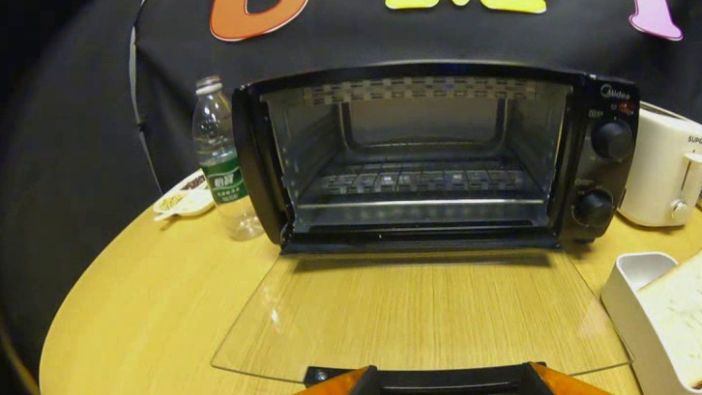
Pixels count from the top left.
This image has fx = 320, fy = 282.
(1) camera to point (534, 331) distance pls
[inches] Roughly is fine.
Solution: 7 inches
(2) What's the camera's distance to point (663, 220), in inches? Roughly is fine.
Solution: 9 inches
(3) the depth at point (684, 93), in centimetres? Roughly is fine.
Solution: 37 centimetres
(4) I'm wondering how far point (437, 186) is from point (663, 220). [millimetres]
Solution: 279 millimetres
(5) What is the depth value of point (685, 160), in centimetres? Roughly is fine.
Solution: 18 centimetres
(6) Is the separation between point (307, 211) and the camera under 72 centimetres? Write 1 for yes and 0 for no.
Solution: 1
